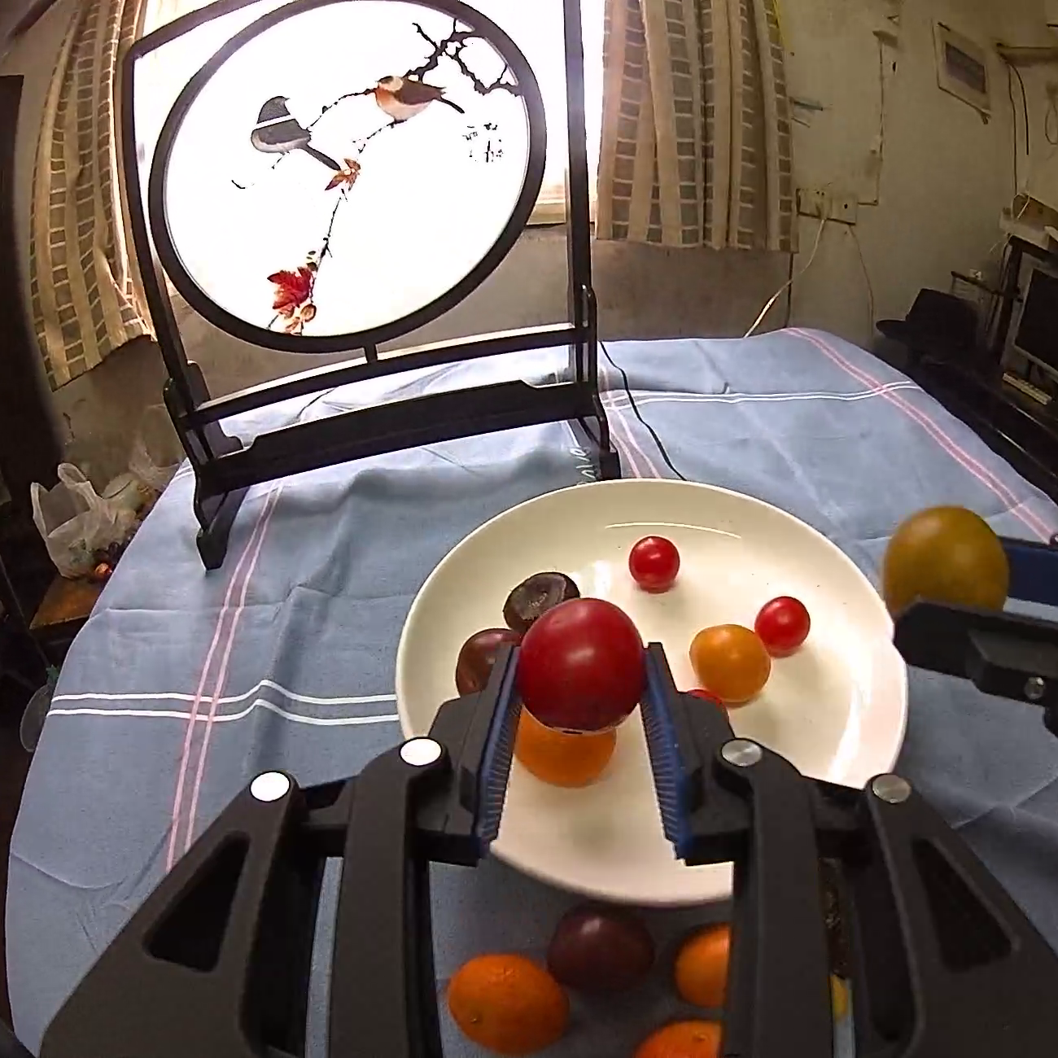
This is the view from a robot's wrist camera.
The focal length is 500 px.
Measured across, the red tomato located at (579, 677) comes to 29 mm.
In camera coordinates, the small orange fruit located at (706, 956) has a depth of 124 mm.
